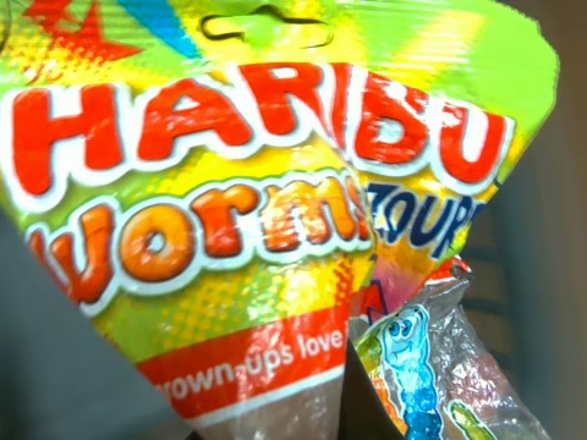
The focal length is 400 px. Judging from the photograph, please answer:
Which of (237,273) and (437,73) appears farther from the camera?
(437,73)

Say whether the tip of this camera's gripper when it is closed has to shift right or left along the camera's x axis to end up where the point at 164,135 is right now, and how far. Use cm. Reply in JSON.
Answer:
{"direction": "left", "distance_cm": 2.4}

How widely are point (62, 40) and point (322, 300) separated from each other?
70mm

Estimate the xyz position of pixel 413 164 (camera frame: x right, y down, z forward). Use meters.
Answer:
(0.028, -0.013, 0.090)

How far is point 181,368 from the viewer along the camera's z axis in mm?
62

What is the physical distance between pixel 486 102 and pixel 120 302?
0.314 feet

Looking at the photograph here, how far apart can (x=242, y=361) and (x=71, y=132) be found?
50mm

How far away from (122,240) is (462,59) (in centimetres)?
9.3

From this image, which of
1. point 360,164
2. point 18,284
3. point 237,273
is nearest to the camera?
point 237,273

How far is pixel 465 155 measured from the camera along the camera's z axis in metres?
0.09

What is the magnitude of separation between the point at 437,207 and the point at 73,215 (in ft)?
0.25

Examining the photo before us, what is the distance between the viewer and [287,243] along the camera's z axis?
6.7 centimetres

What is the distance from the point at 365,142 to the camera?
8.9cm

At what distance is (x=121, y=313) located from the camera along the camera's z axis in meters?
0.06

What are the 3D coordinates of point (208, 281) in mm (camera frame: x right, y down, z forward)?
(-14, 10, 64)

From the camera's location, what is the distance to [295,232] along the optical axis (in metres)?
0.07

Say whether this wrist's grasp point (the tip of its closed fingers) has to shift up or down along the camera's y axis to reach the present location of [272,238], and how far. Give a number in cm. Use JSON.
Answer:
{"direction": "up", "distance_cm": 3.1}

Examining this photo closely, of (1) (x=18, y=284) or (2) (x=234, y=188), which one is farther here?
(1) (x=18, y=284)

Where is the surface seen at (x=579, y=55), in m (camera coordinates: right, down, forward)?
(0.325, -0.187, 0.441)

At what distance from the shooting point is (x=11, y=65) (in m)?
0.07

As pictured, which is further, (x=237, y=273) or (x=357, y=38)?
(x=357, y=38)

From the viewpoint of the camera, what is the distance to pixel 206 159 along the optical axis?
71mm

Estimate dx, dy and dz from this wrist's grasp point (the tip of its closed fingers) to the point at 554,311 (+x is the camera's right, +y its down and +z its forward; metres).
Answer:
(0.178, 0.028, 0.171)

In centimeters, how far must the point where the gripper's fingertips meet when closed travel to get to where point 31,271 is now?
26.1

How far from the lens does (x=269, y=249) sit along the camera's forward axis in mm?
66

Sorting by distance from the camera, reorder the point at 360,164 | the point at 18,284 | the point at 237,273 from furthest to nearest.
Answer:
the point at 18,284 → the point at 360,164 → the point at 237,273
